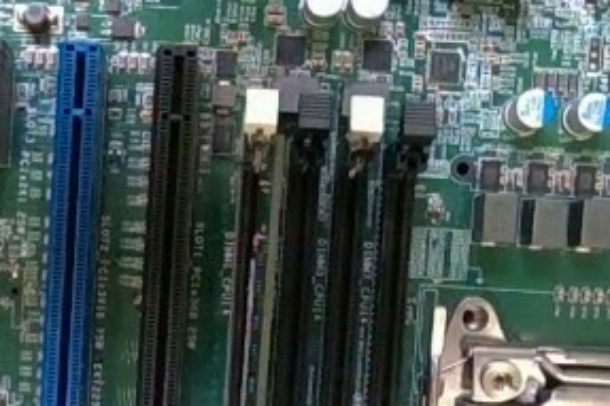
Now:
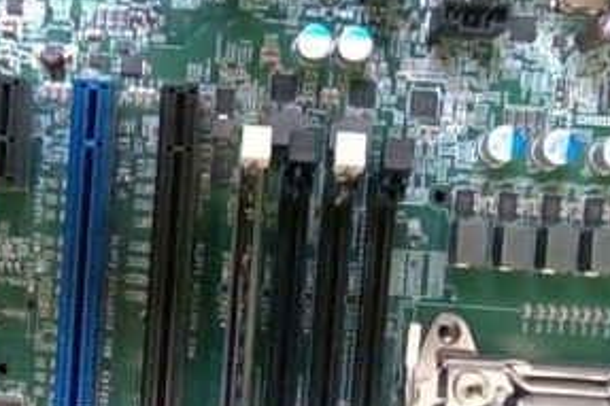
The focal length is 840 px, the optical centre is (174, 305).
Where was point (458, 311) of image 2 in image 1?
[484, 294]
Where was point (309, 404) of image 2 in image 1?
[321, 399]
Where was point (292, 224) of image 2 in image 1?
[301, 199]
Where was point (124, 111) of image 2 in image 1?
[115, 78]
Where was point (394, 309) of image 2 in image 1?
[414, 293]
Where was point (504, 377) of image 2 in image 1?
[536, 366]
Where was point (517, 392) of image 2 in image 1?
[550, 382]
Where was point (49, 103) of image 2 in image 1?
[34, 70]
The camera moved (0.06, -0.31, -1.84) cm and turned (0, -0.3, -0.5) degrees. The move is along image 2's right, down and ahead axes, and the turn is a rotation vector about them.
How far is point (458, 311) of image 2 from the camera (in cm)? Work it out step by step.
Same point in image 1: (484, 294)
Lens distortion: small
With the camera's turn undone = (484, 294) rotated by (0, 0.3, 0.5) degrees = (489, 297)
Parallax in x = 489 - 458 = 31 px
Pixels from centre = 489 - 174 = 315 px
Depth = (focal length × move right - pixels from centre × move ahead) / parallax = (840 × 0.06 - 315 × (-1.84)) / 31 = (50.4 - (-579.6)) / 31 = 630 / 31 = 20.3 cm
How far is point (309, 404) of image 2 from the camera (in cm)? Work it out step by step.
Same point in image 1: (321, 399)
Lens distortion: small
With the camera's turn undone = (321, 399) rotated by (0, 0.3, 0.5) degrees = (325, 400)
Parallax in x = 325 - 309 = 16 px
Pixels from centre = 325 - 174 = 151 px
Depth = (focal length × move right - pixels from centre × move ahead) / parallax = (840 × 0.06 - 151 × (-1.84)) / 16 = (50.4 - (-277.84)) / 16 = 328.24 / 16 = 20.5 cm
